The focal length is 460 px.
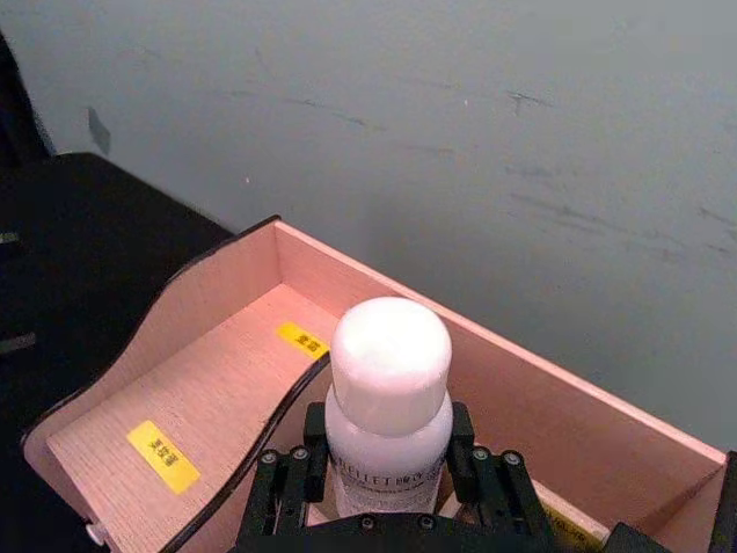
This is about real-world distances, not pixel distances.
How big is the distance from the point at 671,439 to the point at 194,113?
0.484 metres

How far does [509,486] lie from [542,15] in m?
0.219

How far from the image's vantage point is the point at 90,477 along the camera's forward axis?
0.227 meters

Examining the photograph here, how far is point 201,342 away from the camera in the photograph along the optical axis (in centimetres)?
29.6

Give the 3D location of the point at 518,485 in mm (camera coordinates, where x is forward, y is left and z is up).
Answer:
(127, -42, -58)

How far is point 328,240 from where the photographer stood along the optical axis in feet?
1.446

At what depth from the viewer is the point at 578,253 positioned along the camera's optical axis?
0.925 feet

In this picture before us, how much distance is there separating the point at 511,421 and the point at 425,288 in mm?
158

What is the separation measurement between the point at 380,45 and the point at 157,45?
11.18 inches

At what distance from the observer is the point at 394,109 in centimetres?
31.4

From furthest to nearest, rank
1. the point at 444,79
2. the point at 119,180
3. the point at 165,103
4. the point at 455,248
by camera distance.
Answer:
the point at 119,180, the point at 165,103, the point at 455,248, the point at 444,79

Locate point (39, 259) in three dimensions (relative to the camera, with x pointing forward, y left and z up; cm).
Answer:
(49.8, 36.4, 1.9)

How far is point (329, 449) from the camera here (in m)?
0.146

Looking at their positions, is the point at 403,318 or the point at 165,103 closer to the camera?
the point at 403,318

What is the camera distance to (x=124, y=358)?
0.853 ft

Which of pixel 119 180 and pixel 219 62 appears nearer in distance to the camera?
pixel 219 62

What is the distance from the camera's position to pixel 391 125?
323mm

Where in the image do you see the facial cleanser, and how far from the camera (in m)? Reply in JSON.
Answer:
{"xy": [388, 404], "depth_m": 0.118}
